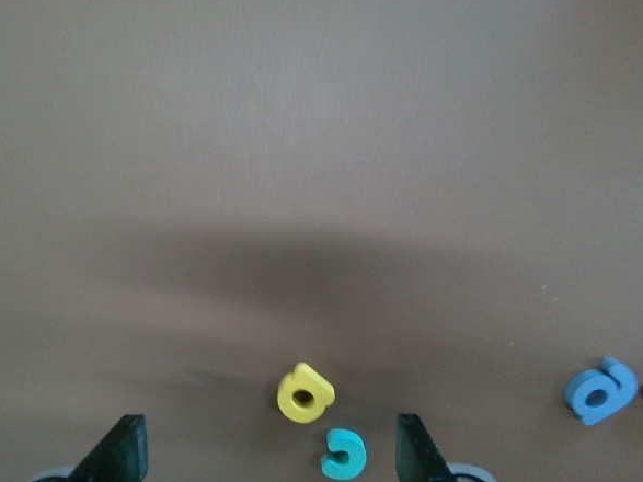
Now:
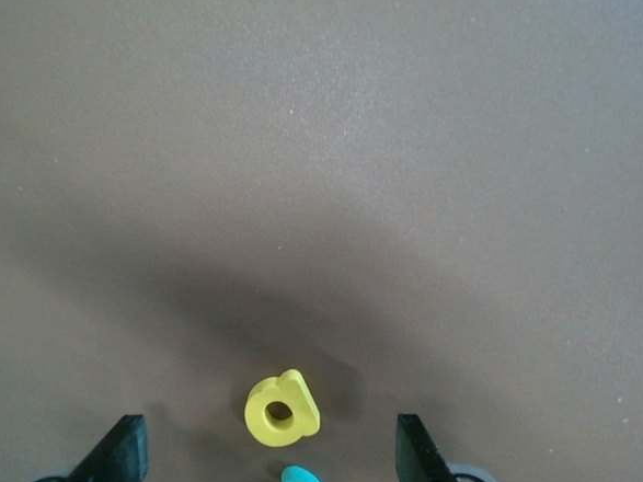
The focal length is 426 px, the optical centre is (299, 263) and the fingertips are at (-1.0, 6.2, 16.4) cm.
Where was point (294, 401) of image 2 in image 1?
[310, 386]
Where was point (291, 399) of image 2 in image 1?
[307, 385]
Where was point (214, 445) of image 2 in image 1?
[264, 431]
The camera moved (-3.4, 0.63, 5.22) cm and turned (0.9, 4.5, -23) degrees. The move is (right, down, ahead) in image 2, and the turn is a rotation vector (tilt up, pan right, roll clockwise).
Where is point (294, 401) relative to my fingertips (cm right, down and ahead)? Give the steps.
In image 1: (310, 386)
Lens distortion: small
Corrected for the turn = (310, 386) rotated by (-0.9, -4.5, 23) degrees = (227, 382)
Parallax in x = 227 - 294 = -67 px
Pixels from centre = 227 - 299 = -72 px
Depth = (focal length · move right - pixels from centre · move ahead) / parallax = (426 · (-3.4) - (-72) · 5.22) / (-67) = (-1448.4 - (-375.84)) / (-67) = -1072.56 / (-67) = 16.0 cm
Right of the camera = (x - centre x) · depth / focal length = (294 - 299) · 16.0 / 426 = -0.2 cm
Down from the camera = (y - centre y) · depth / focal length = (401 - 263) · 16.0 / 426 = 5.2 cm
From the fingertips = (right, down, depth) - fingertips = (-0.2, 5.2, 16.0) - (-1.0, 6.2, 16.4) = (0.8, -1.0, -0.4) cm
Between the fingers? maybe
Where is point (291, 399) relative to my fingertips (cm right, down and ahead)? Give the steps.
In image 1: (307, 385)
Lens distortion: small
Corrected for the turn = (307, 385) rotated by (-0.9, -4.5, 23) degrees = (224, 380)
Parallax in x = 224 - 291 = -67 px
Pixels from centre = 224 - 299 = -75 px
Depth = (focal length · move right - pixels from centre · move ahead) / parallax = (426 · (-3.4) - (-75) · 5.22) / (-67) = (-1448.4 - (-391.5)) / (-67) = -1056.9 / (-67) = 15.8 cm
Right of the camera = (x - centre x) · depth / focal length = (291 - 299) · 15.8 / 426 = -0.3 cm
Down from the camera = (y - centre y) · depth / focal length = (399 - 263) · 15.8 / 426 = 5.0 cm
From the fingertips = (right, down, depth) - fingertips = (-0.3, 5.0, 15.8) - (-1.0, 6.2, 16.4) = (0.7, -1.2, -0.6) cm
Between the fingers? maybe
